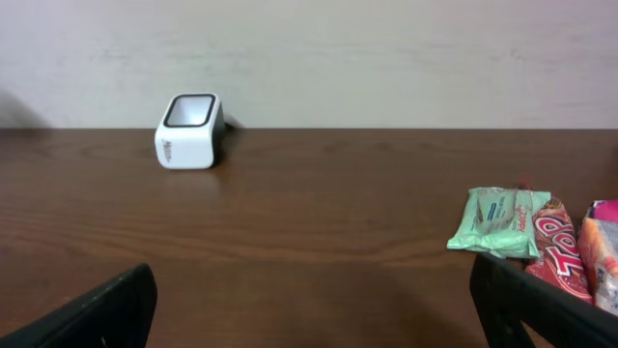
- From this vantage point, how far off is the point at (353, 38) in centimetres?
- approx. 52.6 centimeters
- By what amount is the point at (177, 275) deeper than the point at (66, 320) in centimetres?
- approx. 25.0 centimeters
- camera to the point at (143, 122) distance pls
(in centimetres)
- approx. 62.9 centimeters
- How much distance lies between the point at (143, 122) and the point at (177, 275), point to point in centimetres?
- approx. 42.6 centimeters
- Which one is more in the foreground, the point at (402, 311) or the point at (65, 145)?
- the point at (402, 311)
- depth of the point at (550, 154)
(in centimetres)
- approx. 51.2 centimeters
